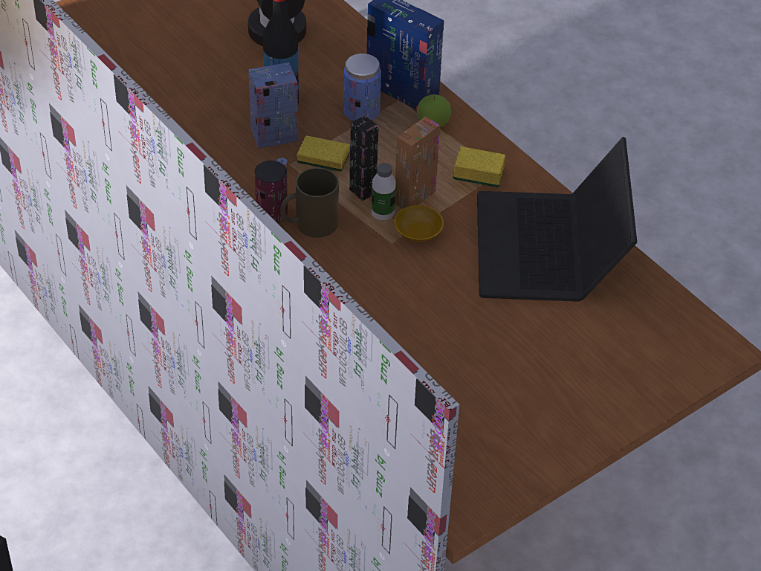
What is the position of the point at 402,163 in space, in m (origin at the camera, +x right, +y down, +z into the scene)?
(0.045, -0.248, 3.514)

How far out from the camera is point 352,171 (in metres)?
3.588

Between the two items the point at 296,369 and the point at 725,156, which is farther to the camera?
the point at 725,156

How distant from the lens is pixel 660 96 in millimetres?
4951

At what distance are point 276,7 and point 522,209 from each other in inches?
26.38

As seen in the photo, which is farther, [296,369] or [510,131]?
[510,131]

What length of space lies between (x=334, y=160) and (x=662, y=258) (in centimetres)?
119.7

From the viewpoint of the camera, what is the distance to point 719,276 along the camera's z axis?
14.617ft

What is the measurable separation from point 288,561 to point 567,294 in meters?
0.806

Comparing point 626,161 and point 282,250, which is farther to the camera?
point 626,161

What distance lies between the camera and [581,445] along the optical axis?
3179 millimetres

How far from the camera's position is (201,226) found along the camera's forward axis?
3.169 meters

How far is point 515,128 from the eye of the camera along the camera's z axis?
190.38 inches

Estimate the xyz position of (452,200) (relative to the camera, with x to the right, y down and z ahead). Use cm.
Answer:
(15.3, -17.9, 362.3)

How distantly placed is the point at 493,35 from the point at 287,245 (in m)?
2.382

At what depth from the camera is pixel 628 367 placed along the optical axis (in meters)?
3.314

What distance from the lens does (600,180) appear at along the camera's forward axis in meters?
3.529
